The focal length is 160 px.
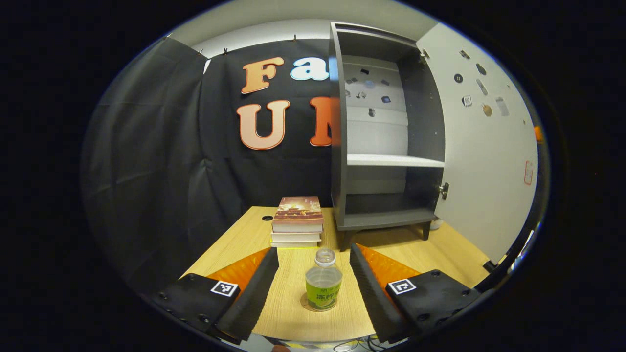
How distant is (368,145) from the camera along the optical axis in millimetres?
650

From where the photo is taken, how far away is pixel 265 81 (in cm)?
72.4

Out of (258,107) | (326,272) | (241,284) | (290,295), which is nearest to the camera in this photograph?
(241,284)

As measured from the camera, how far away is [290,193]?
87.1 centimetres

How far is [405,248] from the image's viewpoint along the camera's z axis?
42.2cm

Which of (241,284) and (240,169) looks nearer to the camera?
(241,284)

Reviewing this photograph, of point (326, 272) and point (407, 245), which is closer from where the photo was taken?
point (326, 272)

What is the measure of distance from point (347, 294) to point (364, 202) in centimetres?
37.2

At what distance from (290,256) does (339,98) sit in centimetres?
55.8

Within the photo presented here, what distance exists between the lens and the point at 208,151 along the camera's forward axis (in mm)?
780

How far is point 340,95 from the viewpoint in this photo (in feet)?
1.127

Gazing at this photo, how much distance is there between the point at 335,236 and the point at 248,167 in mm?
632

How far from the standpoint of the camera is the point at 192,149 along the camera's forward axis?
698mm

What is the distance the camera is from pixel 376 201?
56.2 centimetres

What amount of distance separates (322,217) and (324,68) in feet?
2.901

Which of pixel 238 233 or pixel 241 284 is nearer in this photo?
pixel 241 284

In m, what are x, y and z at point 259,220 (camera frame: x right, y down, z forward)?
(-0.249, 0.230, 0.687)

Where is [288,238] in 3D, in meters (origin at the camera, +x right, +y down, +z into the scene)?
(-0.079, 0.231, 0.483)

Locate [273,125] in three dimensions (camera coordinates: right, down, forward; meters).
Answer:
(-0.211, -0.320, 0.786)

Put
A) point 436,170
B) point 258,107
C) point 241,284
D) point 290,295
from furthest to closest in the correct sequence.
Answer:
point 258,107 → point 436,170 → point 290,295 → point 241,284

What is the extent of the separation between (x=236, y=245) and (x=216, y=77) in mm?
1106

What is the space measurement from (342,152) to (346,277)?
0.389 m

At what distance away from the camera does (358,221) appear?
427mm
